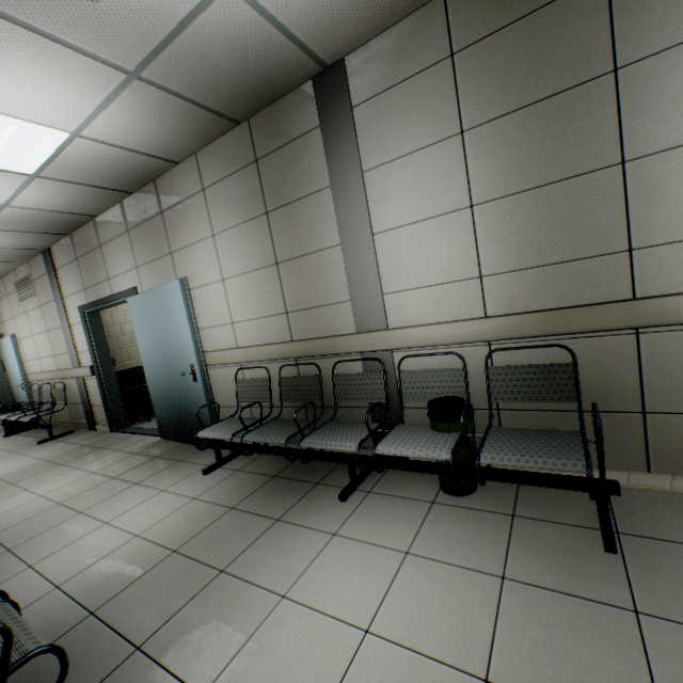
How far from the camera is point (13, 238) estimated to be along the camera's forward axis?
5.12 m

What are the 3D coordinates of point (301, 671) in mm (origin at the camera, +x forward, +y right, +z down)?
(1405, -165, 1359)

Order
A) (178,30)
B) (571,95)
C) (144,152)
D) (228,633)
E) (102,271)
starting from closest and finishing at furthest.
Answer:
1. (228,633)
2. (571,95)
3. (178,30)
4. (144,152)
5. (102,271)

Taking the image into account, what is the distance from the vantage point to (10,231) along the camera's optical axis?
15.9 ft

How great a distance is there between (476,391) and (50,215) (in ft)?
18.5

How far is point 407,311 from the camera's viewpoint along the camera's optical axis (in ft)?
8.98

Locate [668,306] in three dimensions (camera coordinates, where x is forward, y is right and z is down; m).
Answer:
(1.89, 1.81, -0.19)

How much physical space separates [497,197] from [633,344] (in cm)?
122

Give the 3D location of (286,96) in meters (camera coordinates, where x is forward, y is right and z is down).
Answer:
(2.95, -0.47, -2.11)

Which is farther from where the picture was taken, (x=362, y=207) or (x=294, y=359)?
(x=294, y=359)

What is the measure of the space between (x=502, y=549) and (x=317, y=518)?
1.19 m

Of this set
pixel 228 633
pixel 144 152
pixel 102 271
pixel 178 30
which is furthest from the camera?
pixel 102 271

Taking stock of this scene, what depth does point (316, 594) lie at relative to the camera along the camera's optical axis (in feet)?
5.81

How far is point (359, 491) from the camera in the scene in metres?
2.66

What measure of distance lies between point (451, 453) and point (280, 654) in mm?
1287

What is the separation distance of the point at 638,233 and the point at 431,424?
1665 millimetres

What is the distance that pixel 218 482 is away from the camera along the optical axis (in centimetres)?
324

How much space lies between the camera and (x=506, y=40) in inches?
82.1

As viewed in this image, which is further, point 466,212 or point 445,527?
point 466,212

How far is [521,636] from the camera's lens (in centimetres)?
139

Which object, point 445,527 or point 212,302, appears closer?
point 445,527

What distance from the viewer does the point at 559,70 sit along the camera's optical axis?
6.51 ft

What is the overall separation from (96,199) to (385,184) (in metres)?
3.84
